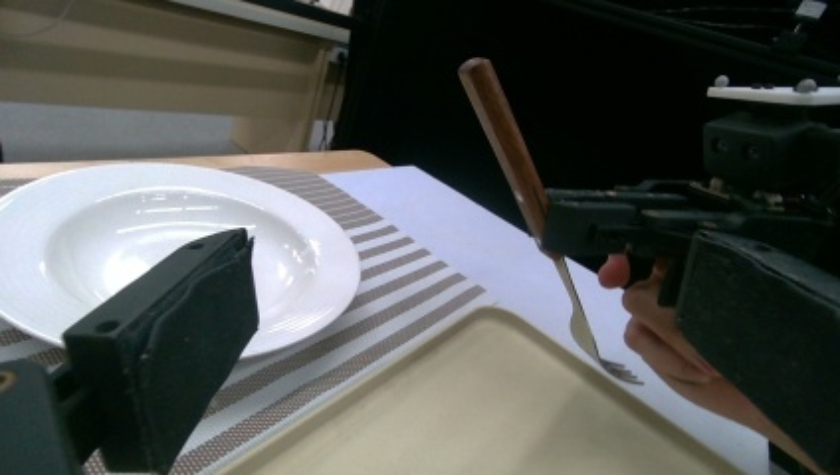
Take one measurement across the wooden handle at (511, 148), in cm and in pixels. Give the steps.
True size: about 7.7 cm
Endpoints: (470, 59), (544, 221)
Apparent size = sqrt((544 - 470)^2 + (221 - 59)^2) = 178 px
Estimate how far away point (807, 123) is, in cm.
19.6
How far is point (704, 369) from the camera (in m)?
0.230
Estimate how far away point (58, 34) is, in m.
1.133
